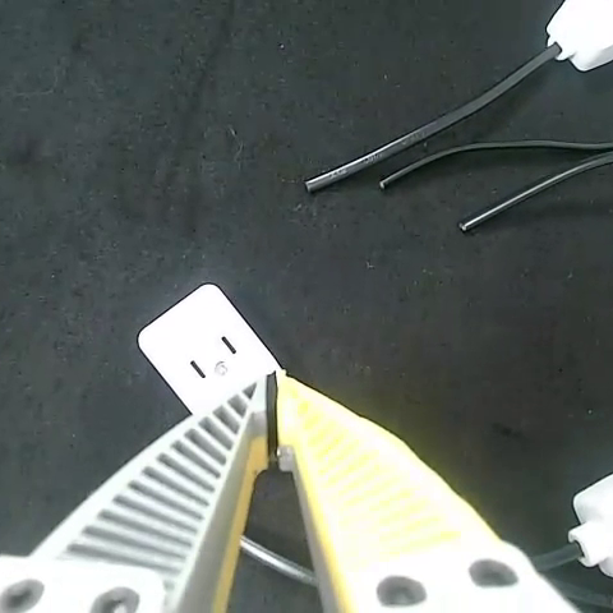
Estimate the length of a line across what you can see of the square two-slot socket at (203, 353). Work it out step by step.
True size ≈ 3.2 cm
Endpoints: (167, 382), (245, 321)
Size in pixels = sqrt((245 - 167)^2 + (382 - 321)^2) = 99 px
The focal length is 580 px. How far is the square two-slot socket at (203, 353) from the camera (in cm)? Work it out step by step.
Distance from the camera = focal length * true size / size in pixels = 580 * 3.2 / 99 = 18.7 cm
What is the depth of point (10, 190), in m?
0.20
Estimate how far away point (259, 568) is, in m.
0.18
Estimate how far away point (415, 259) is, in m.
0.21
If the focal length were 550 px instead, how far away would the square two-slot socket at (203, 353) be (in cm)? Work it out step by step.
Distance from the camera = focal length * true size / size in pixels = 550 * 3.2 / 99 = 17.8 cm
